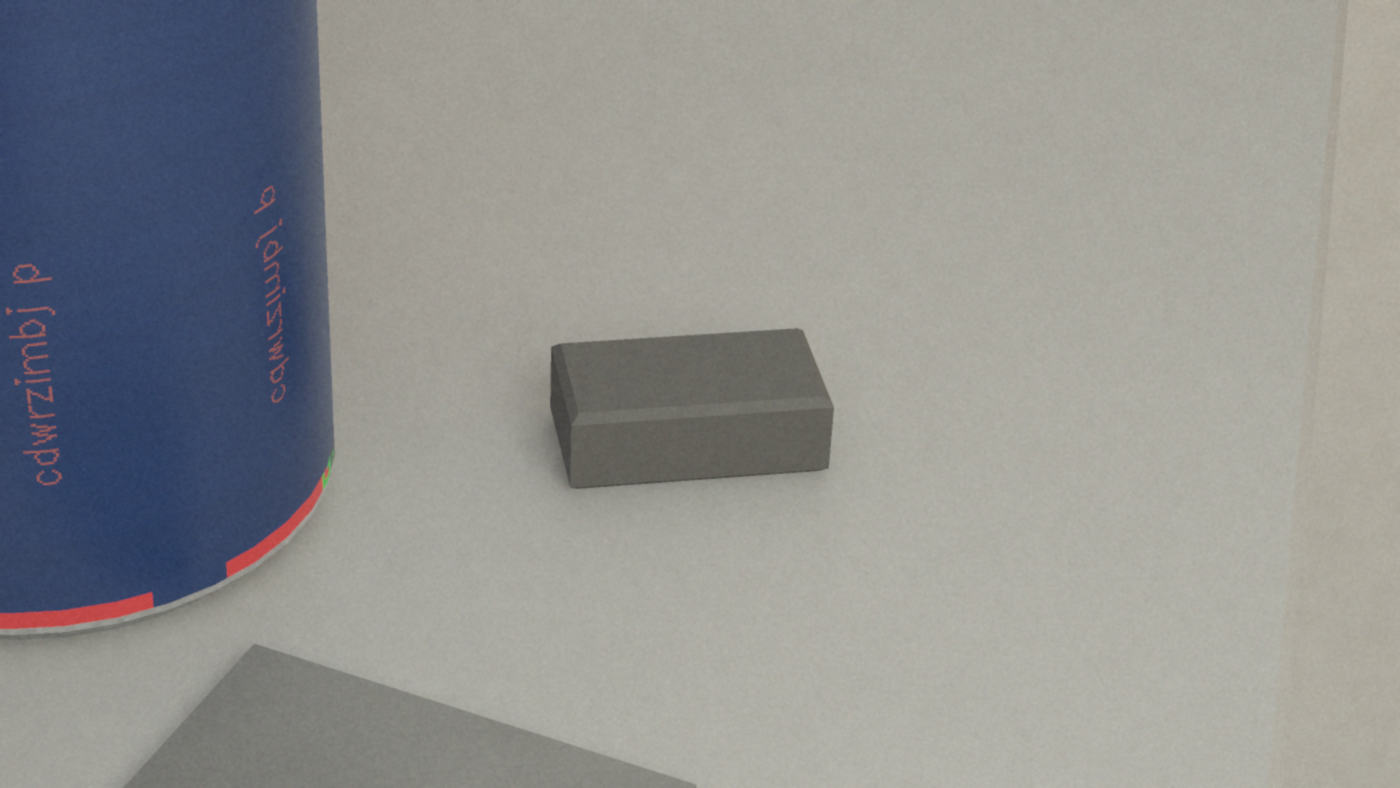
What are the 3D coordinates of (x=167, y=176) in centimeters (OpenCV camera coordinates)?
(-6.0, -2.4, 30.0)

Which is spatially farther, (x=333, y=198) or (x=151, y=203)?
(x=333, y=198)

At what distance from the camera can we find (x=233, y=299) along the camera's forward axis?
31.6cm

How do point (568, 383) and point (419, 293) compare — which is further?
point (419, 293)

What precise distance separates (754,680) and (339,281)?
109 mm

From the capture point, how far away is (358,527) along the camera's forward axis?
0.353m

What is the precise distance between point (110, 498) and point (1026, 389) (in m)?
0.137

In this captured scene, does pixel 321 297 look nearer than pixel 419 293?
Yes

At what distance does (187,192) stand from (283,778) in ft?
0.224

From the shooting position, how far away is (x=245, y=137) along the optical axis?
30.7 cm

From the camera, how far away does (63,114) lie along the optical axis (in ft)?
0.948

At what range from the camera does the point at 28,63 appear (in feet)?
0.934

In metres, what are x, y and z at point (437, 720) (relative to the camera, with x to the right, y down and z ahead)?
(-0.031, 0.039, 0.319)

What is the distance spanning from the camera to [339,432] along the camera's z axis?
37.1 cm

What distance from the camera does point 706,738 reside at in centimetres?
32.2

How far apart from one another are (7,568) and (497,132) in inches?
5.88

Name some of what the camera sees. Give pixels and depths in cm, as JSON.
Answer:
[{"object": "block", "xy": [689, 408], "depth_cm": 35.8}]

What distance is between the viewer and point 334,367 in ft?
1.263
